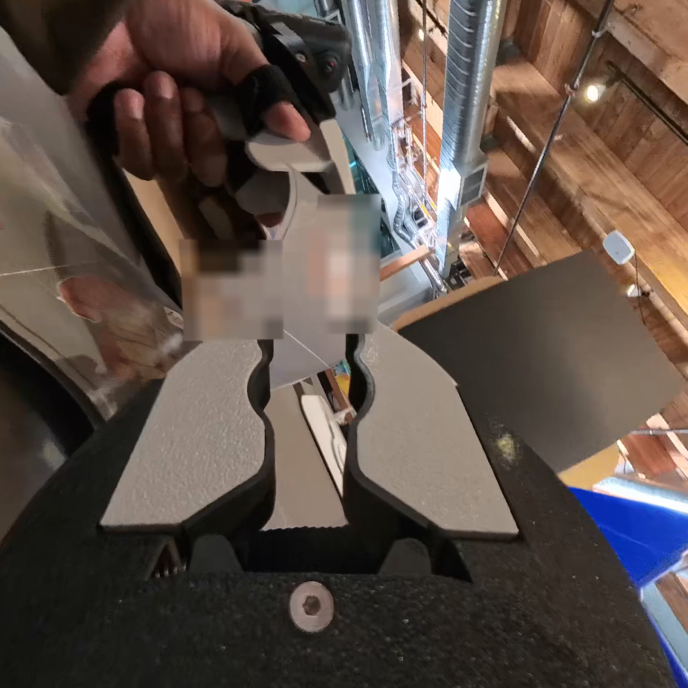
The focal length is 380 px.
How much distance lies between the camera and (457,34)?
9.932ft

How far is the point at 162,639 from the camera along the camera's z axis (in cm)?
4.5

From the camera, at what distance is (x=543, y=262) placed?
4613mm

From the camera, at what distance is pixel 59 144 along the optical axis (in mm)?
241

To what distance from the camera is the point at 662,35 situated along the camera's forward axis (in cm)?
226.9

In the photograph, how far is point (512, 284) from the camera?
65.7 centimetres

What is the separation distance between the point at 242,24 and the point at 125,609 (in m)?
0.26

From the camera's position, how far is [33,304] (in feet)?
0.47

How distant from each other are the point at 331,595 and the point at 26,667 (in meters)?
0.04

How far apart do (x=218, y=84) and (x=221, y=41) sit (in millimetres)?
20

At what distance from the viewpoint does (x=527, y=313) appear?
2.125 feet

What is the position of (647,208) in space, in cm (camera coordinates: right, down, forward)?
(240.1, -109.5, 329.3)

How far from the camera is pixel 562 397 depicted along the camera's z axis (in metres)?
0.61

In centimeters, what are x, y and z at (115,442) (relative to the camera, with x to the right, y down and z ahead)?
(-4.6, 2.0, 7.3)

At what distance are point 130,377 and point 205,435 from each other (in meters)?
0.11

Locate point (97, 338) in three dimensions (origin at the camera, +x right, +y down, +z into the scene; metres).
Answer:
(-0.111, -0.003, 0.161)
